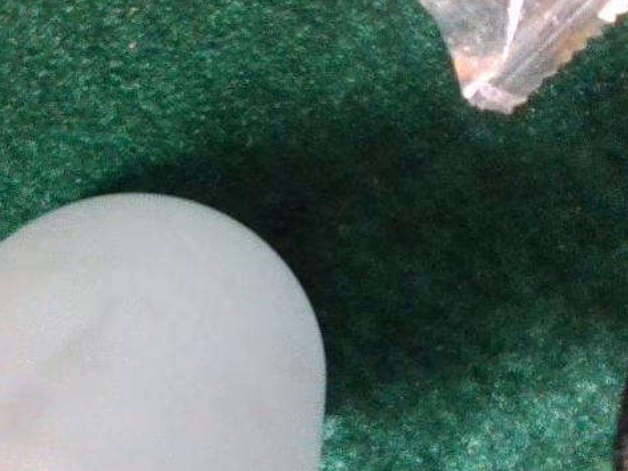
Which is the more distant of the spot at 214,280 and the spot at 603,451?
spot at 603,451
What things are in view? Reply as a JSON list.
["smooth pale grey rounded object", "clear crinkly plastic wrapper", "green carpet-like surface", "dark object at the right edge"]
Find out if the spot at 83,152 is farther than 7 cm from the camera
Yep
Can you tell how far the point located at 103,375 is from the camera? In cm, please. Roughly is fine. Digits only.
9
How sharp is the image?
Somewhat soft and grainy
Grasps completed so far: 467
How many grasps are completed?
467 grasps
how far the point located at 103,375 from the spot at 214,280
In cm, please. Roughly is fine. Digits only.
3
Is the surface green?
Yes, the surface is green.
